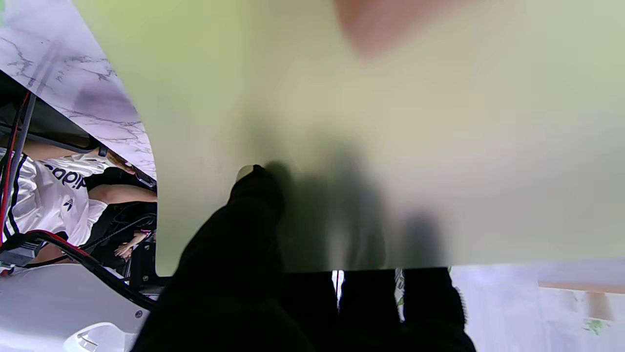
**Question:** how far away is the spot at (562, 282) from the camera in this shot
**Answer:** 43.3 cm.

**Question:** Estimate how far from the lens the spot at (129, 118) is.
**Answer:** 36.8 cm.

**Question:** How far is the spot at (116, 162) beyond the spot at (80, 108) as seen from the camera?
**Answer:** 65.6 cm.

**Question:** what's the real distance the spot at (132, 142) to the spot at (129, 118)
**Answer:** 10.0 cm.

**Question:** I need to know which of the spot at (132, 142) and the spot at (469, 321) is farther from the camera.
**Answer:** The spot at (469, 321).

**Question:** How far are the spot at (549, 336) and the spot at (469, 321) from each other?
**Answer:** 13.3 cm.

**Question:** Estimate, in the real 3D scene, the distance from the spot at (116, 162) to the spot at (562, 282).
**Answer:** 130.1 cm.

